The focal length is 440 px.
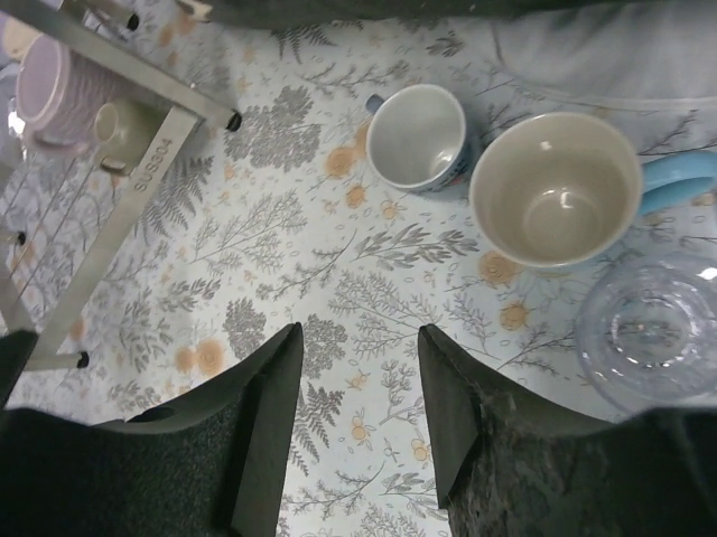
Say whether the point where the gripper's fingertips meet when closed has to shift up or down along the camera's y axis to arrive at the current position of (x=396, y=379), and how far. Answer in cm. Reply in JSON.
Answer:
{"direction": "down", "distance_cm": 7.1}

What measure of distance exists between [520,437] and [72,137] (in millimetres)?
529

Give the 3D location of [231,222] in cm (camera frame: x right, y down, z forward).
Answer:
(-14.1, -5.6, 47.3)

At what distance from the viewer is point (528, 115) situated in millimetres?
333

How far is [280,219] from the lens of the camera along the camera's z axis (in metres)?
0.441

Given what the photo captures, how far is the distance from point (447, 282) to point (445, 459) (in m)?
0.260

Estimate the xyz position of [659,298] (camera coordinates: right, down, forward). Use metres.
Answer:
(0.195, 0.016, 0.285)

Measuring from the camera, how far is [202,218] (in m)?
0.495

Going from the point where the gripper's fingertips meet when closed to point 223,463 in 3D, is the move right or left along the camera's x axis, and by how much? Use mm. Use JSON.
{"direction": "left", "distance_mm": 20}

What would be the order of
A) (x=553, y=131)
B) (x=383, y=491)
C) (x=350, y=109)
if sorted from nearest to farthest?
(x=553, y=131), (x=383, y=491), (x=350, y=109)

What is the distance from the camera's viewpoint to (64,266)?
2.053 feet

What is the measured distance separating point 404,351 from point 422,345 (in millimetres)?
233

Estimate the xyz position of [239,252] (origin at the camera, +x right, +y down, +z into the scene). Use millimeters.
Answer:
(-131, -23, 465)

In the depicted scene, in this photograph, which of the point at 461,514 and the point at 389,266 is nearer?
the point at 461,514

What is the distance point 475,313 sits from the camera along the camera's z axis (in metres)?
0.342

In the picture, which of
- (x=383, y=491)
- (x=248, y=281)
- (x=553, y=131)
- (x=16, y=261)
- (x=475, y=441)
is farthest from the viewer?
(x=16, y=261)

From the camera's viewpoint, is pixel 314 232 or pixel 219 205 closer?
pixel 314 232

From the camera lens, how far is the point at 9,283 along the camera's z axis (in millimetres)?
589

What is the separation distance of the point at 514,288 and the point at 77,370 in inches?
22.83

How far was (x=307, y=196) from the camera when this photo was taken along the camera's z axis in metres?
0.426

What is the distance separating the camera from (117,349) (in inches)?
21.82

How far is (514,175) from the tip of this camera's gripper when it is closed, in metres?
0.173

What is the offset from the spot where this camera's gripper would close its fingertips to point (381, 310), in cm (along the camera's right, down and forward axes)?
(1.7, 1.3, 23.1)

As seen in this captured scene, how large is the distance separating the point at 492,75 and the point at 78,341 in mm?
605

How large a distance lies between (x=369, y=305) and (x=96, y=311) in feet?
1.342

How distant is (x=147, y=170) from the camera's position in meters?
0.441

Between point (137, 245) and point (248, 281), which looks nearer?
point (248, 281)
